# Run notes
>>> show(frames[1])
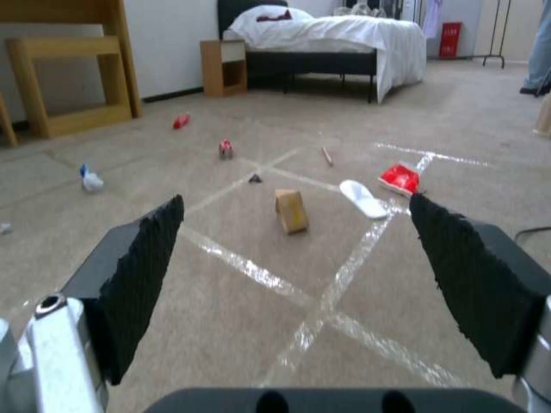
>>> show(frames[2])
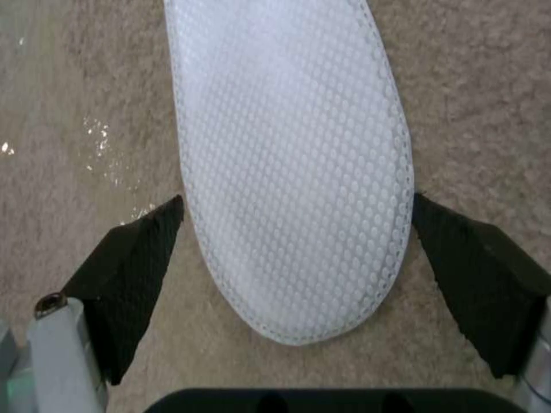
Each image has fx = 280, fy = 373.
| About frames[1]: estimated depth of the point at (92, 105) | 2.4 m |
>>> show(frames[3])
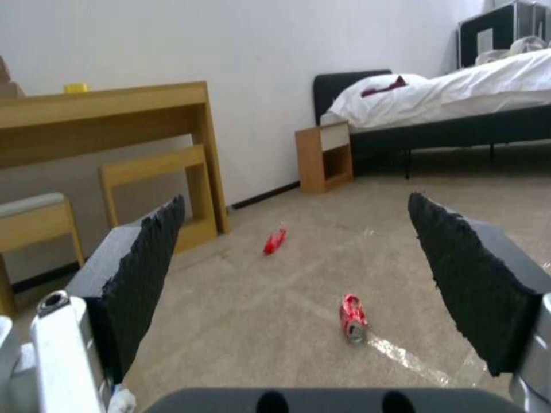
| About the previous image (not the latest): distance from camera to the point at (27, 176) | 0.2 m |
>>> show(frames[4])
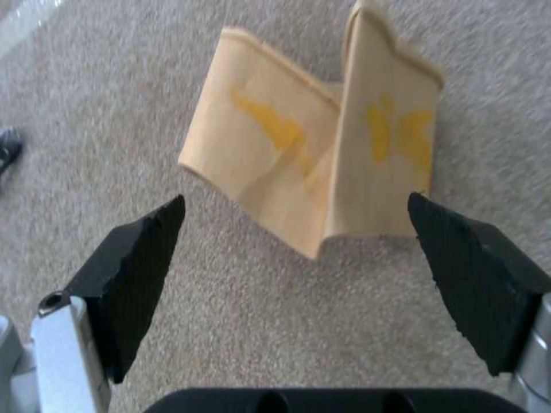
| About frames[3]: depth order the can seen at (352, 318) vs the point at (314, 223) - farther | the point at (314, 223) |
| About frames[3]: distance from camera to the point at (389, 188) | 2.1 m |
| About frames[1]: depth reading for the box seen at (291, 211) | 0.9 m |
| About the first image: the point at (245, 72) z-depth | 3.2 m |
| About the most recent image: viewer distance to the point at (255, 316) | 0.2 m |
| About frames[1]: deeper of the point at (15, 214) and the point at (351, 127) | the point at (351, 127) |
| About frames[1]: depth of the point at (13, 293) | 0.7 m |
